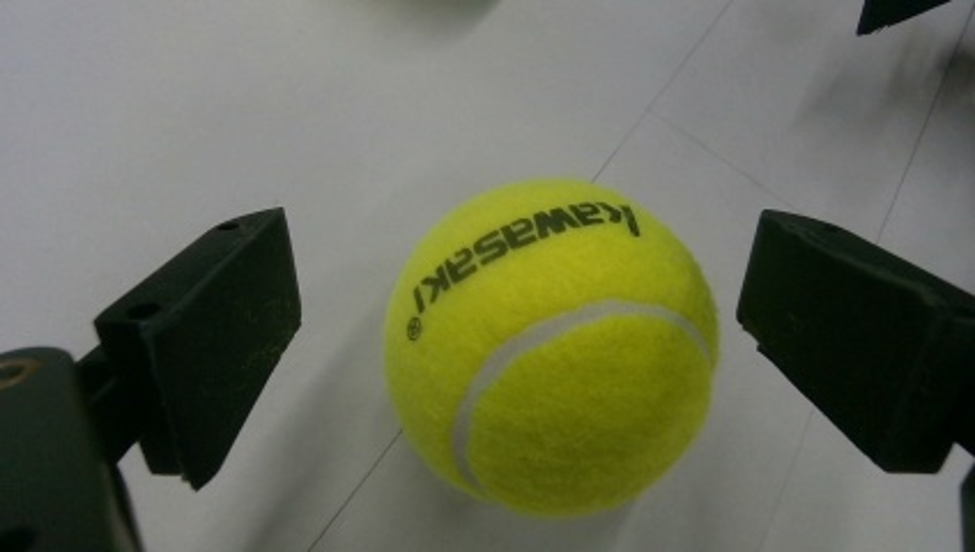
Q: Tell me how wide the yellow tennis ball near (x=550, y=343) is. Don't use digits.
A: six centimetres
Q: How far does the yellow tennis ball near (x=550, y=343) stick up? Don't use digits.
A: six centimetres
